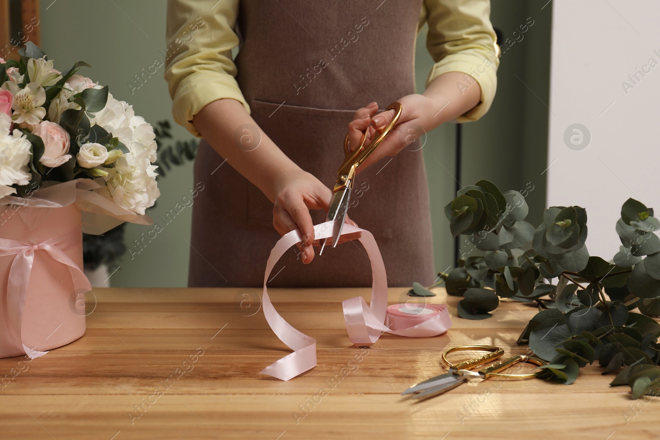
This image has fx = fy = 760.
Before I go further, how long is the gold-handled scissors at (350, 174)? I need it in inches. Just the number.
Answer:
7.5
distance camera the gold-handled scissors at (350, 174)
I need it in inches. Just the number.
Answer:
33.5
